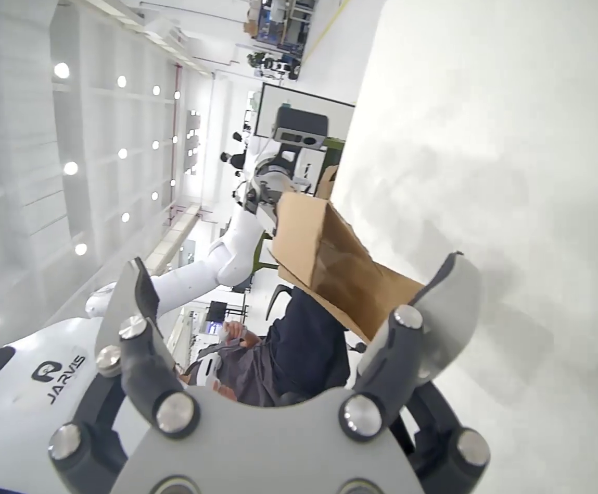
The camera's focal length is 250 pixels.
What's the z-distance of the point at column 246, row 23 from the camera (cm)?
about 478 cm
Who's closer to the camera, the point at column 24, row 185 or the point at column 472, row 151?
the point at column 472, row 151
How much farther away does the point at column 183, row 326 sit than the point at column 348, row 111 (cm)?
about 337 cm
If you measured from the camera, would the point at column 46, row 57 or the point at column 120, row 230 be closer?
the point at column 46, row 57
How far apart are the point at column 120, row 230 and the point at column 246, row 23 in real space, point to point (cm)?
about 531 cm
